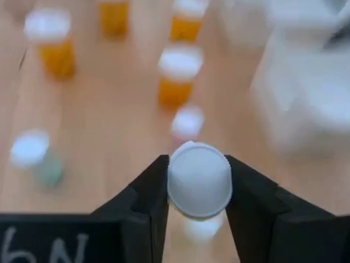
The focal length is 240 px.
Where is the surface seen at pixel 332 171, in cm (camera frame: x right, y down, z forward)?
(20.8, 5.2, 31.1)

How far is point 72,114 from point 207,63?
0.748 feet

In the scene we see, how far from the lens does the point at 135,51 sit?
1.230 feet

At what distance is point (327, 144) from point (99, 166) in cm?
25.6

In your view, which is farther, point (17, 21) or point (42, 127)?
point (17, 21)

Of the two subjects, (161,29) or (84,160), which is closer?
(84,160)

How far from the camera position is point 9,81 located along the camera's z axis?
295 millimetres

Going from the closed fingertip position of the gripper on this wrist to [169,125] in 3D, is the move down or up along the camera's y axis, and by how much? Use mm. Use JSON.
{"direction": "up", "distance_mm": 26}

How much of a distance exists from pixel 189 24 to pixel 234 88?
0.384 ft

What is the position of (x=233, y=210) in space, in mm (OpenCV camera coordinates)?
(22, 30, 90)

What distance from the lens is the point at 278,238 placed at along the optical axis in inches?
2.38

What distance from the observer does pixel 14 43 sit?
0.33 metres

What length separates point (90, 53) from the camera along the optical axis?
35.1cm

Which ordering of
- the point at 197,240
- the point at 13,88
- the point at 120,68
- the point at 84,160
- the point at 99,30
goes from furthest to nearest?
the point at 99,30
the point at 120,68
the point at 13,88
the point at 84,160
the point at 197,240

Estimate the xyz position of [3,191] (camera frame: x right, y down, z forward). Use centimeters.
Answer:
(-16.6, 5.7, 22.3)

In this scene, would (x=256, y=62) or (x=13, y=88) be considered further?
(x=256, y=62)

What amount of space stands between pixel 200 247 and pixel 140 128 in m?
0.15

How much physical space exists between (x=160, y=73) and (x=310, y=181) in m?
0.25

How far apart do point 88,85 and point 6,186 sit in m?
0.15

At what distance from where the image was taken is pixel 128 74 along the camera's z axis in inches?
13.47

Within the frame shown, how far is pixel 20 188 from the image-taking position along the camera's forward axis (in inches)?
8.92

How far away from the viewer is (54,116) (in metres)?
0.28

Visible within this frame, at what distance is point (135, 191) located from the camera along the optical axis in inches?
2.88

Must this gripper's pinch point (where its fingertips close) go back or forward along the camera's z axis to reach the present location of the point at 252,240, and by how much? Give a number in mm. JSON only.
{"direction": "back", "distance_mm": 34}

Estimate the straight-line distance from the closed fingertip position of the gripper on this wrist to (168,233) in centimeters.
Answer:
14.7

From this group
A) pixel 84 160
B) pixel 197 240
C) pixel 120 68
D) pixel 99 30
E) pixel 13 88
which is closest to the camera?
pixel 197 240

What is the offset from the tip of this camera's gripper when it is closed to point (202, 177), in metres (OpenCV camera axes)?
(0.002, -0.001, -0.017)
